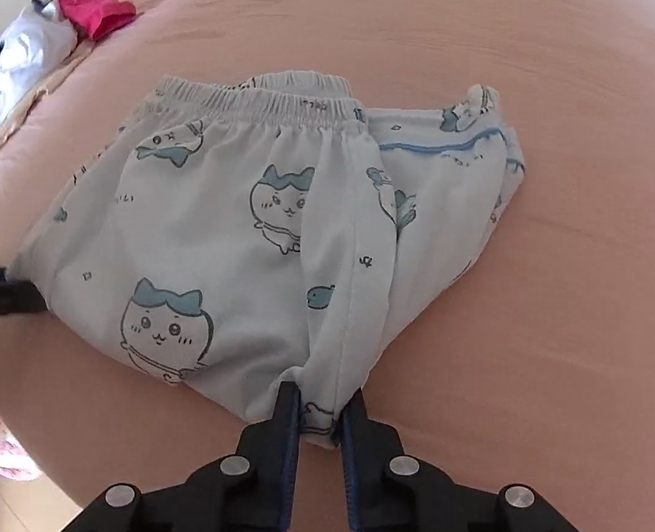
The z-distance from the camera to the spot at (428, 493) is 64 millimetres.
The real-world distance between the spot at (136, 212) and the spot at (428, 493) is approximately 148 millimetres.
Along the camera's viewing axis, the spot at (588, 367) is 113 millimetres out.
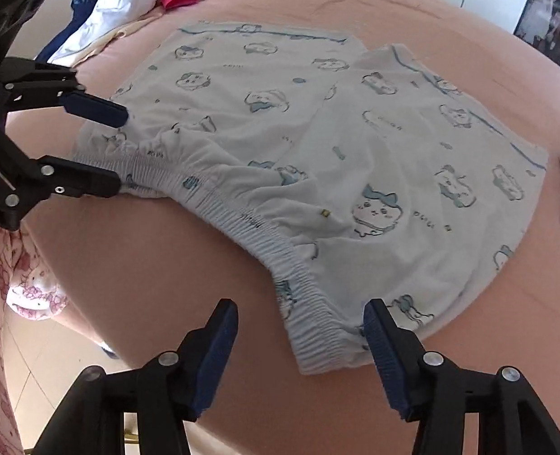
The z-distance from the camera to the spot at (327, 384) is 116 millimetres.
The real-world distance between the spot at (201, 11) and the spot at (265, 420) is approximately 596 millimetres.
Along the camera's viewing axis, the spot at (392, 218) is 155 millimetres out.
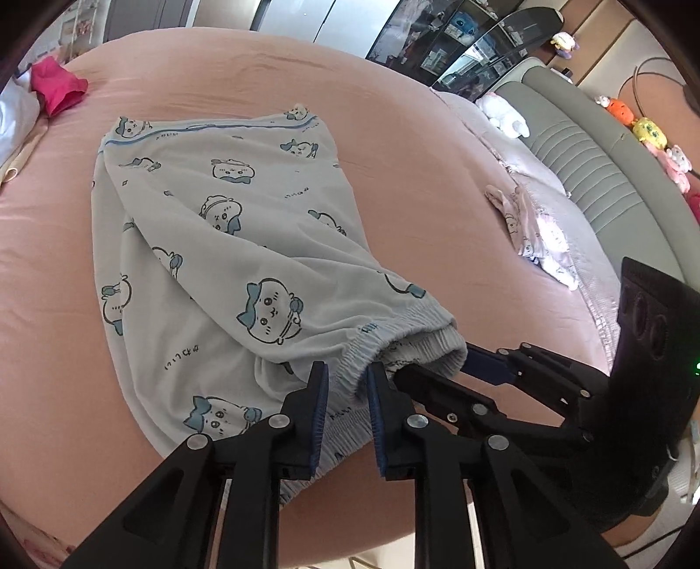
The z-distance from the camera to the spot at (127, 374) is 100 millimetres.
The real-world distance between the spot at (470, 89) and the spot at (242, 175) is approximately 2341 millimetres.
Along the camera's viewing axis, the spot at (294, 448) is 70 millimetres out.
